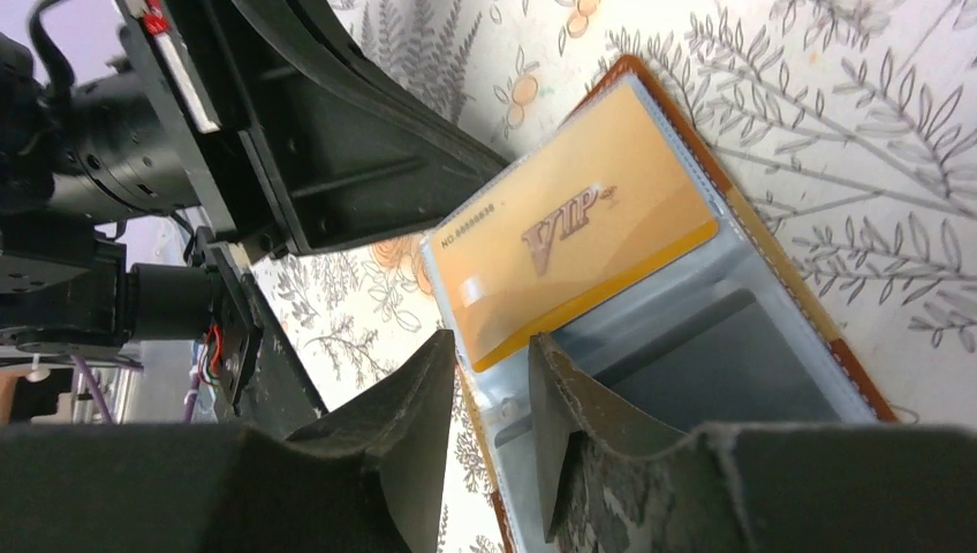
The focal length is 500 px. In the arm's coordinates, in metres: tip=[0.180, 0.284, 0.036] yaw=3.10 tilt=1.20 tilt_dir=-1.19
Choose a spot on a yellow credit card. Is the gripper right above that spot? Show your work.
Yellow credit card: pixel (595, 212)
Spot straight below the gripper: (502, 343)
Error right in the picture ≈ 0.031 m
Error up in the picture ≈ 0.036 m
Picture right, in the arm's axes = (cos(yaw), sin(yaw)) = (cos(3.10), sin(3.10)) = (-0.999, 0.042)
Picture up, in the arm's axes = (-sin(yaw), cos(yaw)) = (-0.042, -0.999)
Move = error right · picture right + error up · picture up = 0.031 · (-0.999, 0.042) + 0.036 · (-0.042, -0.999) = (-0.032, -0.035) m
New position = tip + move = (0.180, 0.284) + (-0.032, -0.035) = (0.148, 0.249) m
Length of the move = √((-0.032)² + (-0.035)²) = 0.047 m
Lined up (within 0.02 m)? 0.047 ≥ 0.02, so no
